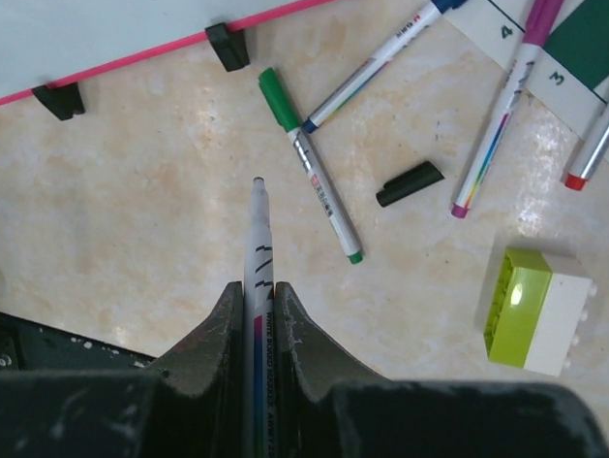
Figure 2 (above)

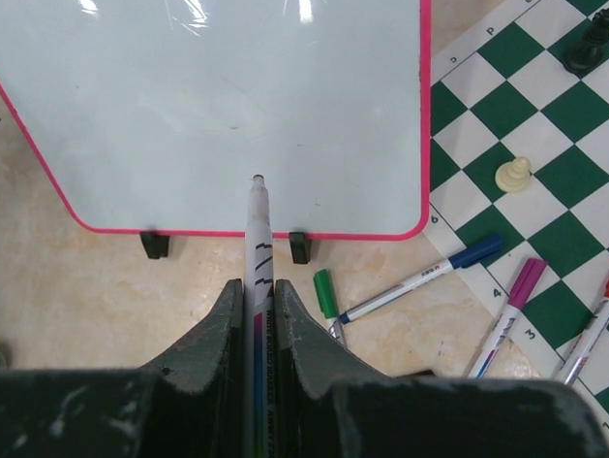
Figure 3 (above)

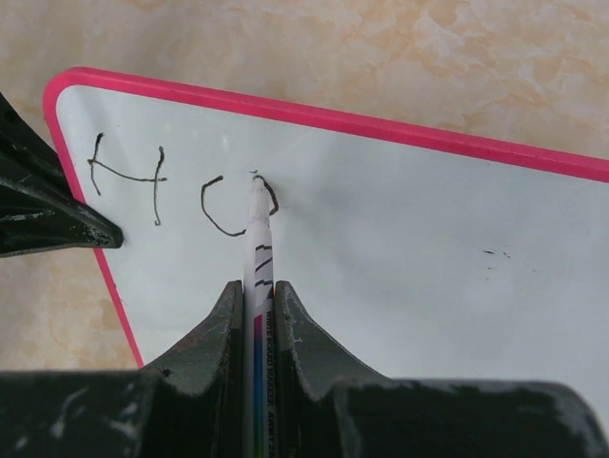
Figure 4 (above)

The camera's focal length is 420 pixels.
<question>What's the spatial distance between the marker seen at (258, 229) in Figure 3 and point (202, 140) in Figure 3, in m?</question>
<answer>0.204 meters</answer>
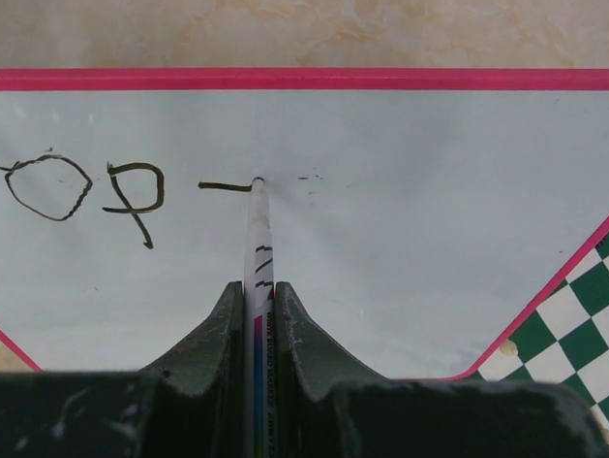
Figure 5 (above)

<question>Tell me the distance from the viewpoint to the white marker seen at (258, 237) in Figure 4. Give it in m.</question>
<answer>0.149 meters</answer>
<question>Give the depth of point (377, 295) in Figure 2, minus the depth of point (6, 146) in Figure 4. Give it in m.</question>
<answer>0.102 meters</answer>
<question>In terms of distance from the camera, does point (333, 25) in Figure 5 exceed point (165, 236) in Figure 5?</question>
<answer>yes</answer>
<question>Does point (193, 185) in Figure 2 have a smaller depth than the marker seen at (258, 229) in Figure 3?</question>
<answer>no</answer>
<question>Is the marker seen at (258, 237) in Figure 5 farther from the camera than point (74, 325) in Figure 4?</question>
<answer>no</answer>
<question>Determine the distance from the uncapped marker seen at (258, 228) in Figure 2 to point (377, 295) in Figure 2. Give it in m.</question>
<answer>0.174 meters</answer>
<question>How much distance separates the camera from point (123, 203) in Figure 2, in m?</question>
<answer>0.344 meters</answer>
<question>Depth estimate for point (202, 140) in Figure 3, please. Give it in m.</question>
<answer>0.330 meters</answer>
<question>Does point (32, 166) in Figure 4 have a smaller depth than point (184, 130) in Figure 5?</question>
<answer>no</answer>
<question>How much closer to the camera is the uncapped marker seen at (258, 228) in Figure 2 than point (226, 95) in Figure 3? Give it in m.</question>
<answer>0.151 meters</answer>
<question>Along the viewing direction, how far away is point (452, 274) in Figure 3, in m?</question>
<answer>0.347 meters</answer>
